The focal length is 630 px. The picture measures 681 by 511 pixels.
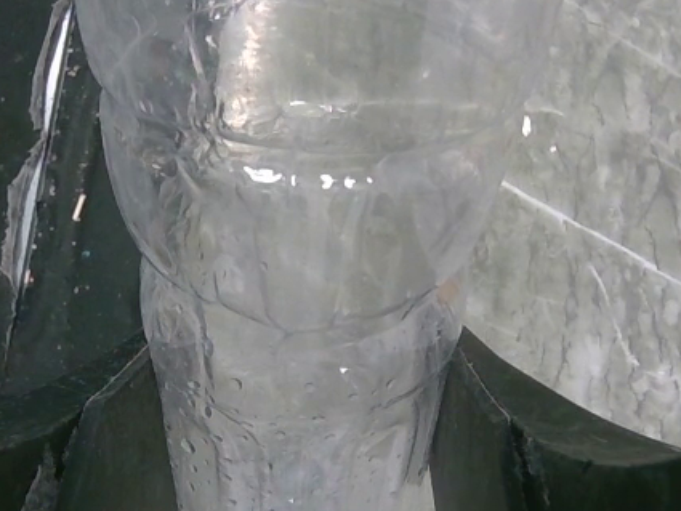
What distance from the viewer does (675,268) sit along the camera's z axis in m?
0.263

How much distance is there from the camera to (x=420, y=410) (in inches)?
4.39

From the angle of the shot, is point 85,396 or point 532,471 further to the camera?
point 85,396

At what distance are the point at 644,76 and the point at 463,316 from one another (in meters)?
0.128

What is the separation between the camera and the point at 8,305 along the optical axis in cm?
25.9

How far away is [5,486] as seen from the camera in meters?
0.061

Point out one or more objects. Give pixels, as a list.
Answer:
- clear plastic bottle [303,263]

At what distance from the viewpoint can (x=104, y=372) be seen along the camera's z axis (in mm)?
100

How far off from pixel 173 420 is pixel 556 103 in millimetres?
215

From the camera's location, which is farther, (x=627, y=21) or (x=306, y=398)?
(x=627, y=21)

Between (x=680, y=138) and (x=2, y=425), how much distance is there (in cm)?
27.2

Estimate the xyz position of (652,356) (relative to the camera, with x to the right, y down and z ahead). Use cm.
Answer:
(12.9, 4.2, 26.2)

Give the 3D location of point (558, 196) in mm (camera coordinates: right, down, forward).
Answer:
(91, -25, 264)

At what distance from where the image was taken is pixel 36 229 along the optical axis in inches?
10.28

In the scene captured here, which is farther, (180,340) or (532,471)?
(180,340)

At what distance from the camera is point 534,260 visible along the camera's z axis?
26.3 cm

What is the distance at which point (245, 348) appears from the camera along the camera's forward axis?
9.4 centimetres

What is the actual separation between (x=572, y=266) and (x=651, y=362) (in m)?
0.051
